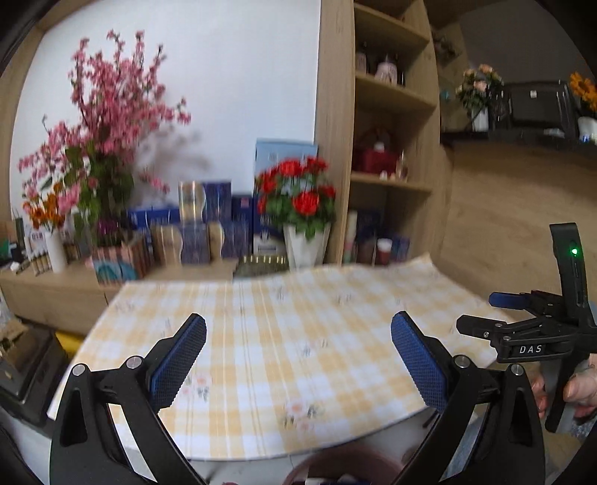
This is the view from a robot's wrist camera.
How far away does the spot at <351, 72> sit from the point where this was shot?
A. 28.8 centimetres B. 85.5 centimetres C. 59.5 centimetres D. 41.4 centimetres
C
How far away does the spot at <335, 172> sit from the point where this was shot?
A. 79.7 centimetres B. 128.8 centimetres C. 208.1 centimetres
A
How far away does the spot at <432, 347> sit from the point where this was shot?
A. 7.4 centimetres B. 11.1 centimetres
A
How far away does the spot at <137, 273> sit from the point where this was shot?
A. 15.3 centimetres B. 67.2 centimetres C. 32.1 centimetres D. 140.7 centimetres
B
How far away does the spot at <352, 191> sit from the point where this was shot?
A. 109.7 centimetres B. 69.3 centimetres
A
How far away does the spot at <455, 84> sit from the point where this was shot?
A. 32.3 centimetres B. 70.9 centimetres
B
